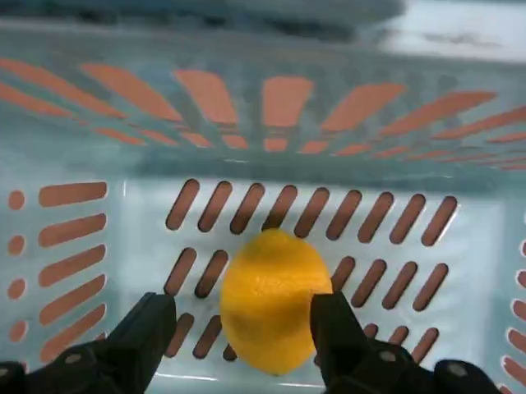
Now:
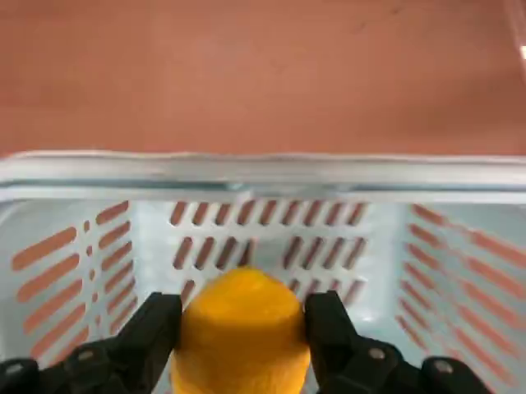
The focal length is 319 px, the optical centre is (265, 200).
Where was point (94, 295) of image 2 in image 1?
[17, 324]
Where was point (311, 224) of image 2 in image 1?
[370, 239]
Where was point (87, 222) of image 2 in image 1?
[20, 189]
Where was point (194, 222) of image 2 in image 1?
[200, 225]
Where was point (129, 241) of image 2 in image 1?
[101, 245]
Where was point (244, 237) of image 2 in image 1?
hidden
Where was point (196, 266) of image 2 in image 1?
[198, 293]
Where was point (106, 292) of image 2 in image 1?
[45, 320]
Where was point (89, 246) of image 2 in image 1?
[20, 234]
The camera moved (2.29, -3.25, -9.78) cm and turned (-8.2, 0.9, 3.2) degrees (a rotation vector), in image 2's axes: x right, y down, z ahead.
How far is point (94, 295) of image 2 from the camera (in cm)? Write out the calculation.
In image 1: (17, 324)
Lens distortion: small
Without the rotation = (17, 324) rotated by (8.2, -0.9, -3.2) degrees = (27, 288)
Parallax in x = 27 - 94 = -67 px
Pixels from centre = 27 - 265 = -238 px
Depth = (focal length * move right - pixels from centre * move ahead) / parallax = (319 * 2.29 - (-238) * (-9.78)) / (-67) = (730.51 - 2327.64) / (-67) = -1597.13 / (-67) = 23.8 cm
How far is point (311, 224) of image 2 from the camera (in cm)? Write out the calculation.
In image 1: (370, 239)
Lens distortion: small
Without the rotation = (370, 239) rotated by (8.2, -0.9, -3.2) degrees = (365, 187)
Parallax in x = 365 - 311 = 54 px
Pixels from centre = 365 - 265 = 100 px
Depth = (focal length * move right - pixels from centre * move ahead) / parallax = (319 * 2.29 - 100 * (-9.78)) / 54 = (730.51 - (-978)) / 54 = 1708.51 / 54 = 31.6 cm
